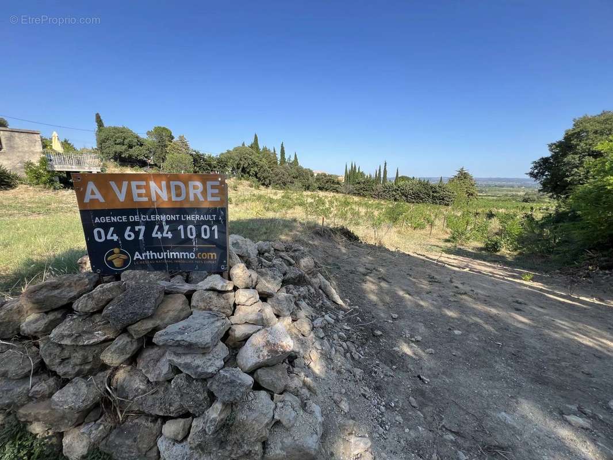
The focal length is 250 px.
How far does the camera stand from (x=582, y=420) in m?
2.45

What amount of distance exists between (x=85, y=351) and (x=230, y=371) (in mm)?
1280

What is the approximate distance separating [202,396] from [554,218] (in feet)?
64.5

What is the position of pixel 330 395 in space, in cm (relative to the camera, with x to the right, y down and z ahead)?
(23, 158, 243)

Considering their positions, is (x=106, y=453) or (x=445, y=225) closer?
(x=106, y=453)

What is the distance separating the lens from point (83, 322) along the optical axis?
2162 millimetres

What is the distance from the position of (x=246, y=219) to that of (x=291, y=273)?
5931 mm

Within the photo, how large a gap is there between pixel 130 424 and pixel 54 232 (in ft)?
20.0

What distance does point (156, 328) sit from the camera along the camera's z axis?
221cm

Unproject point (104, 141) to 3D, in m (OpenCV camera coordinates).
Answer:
(-24.81, -10.94, 31.28)

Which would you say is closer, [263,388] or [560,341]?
[263,388]

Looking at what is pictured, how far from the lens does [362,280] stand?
230 inches

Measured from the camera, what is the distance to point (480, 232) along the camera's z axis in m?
15.4

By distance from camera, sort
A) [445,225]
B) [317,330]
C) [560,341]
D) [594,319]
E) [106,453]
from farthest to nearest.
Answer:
[445,225] > [594,319] > [560,341] > [317,330] > [106,453]

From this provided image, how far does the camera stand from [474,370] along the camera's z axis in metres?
3.19

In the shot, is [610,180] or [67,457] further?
[610,180]

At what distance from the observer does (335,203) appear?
21.7 m

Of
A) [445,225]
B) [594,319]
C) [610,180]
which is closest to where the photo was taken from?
[594,319]

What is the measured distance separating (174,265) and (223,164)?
112 feet

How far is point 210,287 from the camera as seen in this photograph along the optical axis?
2502 mm

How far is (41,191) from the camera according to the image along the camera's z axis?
1445 cm

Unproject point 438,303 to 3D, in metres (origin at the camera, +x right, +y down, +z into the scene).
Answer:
(2.63, 1.47, 5.05)

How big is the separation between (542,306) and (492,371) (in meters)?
3.41
